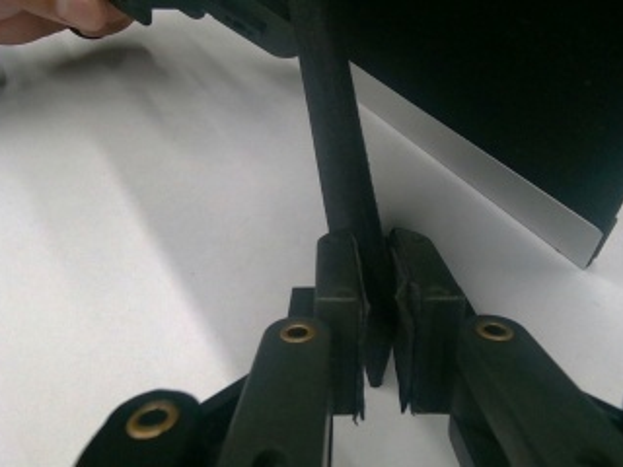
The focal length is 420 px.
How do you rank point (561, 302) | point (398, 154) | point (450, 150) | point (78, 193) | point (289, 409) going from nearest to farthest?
point (289, 409), point (561, 302), point (450, 150), point (398, 154), point (78, 193)

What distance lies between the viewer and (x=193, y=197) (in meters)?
0.183

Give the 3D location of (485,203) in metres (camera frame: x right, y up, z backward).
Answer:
(0.064, 0.011, -0.153)

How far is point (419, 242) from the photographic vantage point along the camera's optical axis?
3.66 inches

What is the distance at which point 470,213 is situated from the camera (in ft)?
0.498

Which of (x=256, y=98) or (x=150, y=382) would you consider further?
(x=256, y=98)

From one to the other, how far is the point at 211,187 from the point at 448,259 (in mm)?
103

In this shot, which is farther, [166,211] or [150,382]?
[166,211]

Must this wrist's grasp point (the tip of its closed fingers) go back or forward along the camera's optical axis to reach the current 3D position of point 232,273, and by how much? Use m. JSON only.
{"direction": "forward", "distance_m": 0.046}

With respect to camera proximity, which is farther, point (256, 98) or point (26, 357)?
point (256, 98)

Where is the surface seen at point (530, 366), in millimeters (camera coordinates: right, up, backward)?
(32, -19, -60)

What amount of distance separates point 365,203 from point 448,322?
32 millimetres

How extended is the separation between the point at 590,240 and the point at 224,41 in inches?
8.45

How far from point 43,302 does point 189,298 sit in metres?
0.060

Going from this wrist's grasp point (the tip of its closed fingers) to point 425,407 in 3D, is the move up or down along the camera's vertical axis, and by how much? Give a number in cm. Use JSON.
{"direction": "down", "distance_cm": 2.6}

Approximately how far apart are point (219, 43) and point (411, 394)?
22.9 centimetres

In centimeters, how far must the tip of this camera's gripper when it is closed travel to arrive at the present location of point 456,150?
6.4

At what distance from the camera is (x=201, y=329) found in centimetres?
14.7

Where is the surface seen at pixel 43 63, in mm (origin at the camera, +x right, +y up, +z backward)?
(-164, 105, -269)

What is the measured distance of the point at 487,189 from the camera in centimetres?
14.8

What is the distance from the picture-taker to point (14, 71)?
0.270 meters

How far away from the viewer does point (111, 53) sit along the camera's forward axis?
262mm

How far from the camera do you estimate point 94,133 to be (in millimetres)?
221

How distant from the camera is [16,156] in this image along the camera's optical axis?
8.75 inches

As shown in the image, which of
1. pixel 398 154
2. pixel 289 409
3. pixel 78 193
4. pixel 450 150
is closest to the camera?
pixel 289 409

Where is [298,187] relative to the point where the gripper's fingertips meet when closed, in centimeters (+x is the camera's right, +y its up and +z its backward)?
(-2.0, 2.5, -6.2)
